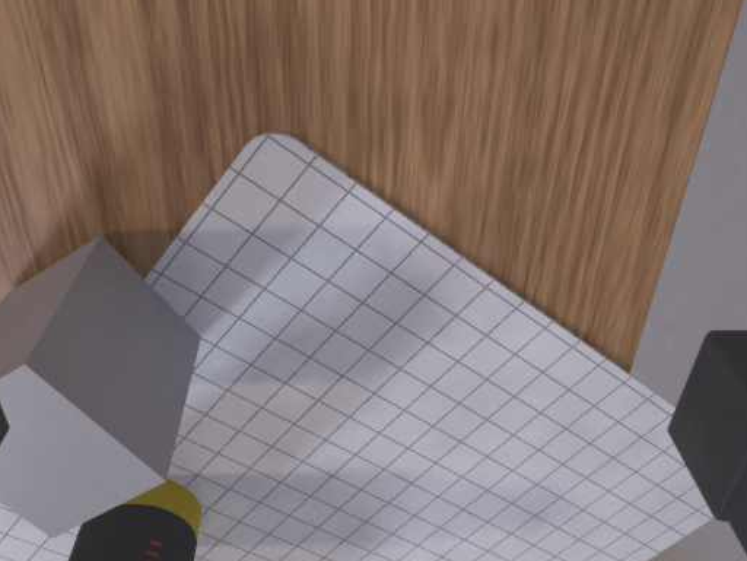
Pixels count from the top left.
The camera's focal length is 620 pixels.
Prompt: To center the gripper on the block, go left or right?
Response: left

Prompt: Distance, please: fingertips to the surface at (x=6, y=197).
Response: The fingertips are 6.8 inches from the surface at (x=6, y=197).

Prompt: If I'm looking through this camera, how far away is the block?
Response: About 7.1 inches.

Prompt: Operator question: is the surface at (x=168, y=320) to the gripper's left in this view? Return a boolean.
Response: true

